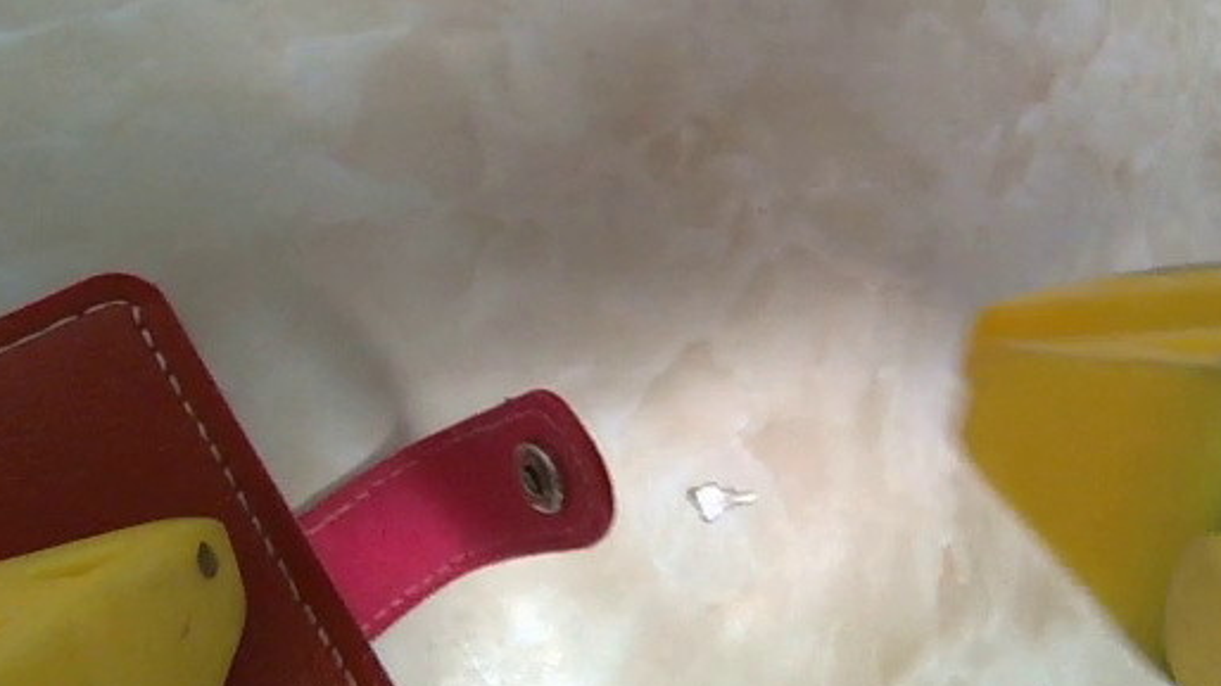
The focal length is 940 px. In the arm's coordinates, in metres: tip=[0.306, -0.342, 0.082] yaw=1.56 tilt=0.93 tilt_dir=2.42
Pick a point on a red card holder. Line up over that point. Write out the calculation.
Red card holder: at (96, 426)
Spot straight below the gripper: (449, 525)
Gap right in the picture ≈ -0.046 m
Gap up in the picture ≈ 0.015 m
Picture right, in the arm's axes = (cos(yaw), sin(yaw)) = (cos(1.56), sin(1.56)) = (0.011, 1.000)
Picture up, in the arm's axes = (-sin(yaw), cos(yaw)) = (-1.000, 0.011)
Move = gap right × picture right + gap up × picture up = -0.046 × (0.011, 1.000) + 0.015 × (-1.000, 0.011) = (-0.016, -0.046) m
New position = tip + move = (0.306, -0.342) + (-0.016, -0.046) = (0.290, -0.388) m
Distance to move = √((-0.016)² + (-0.046)²) = 0.049 m
Lined up before moving (within 0.02 m)? 0.049 ≥ 0.02, so no
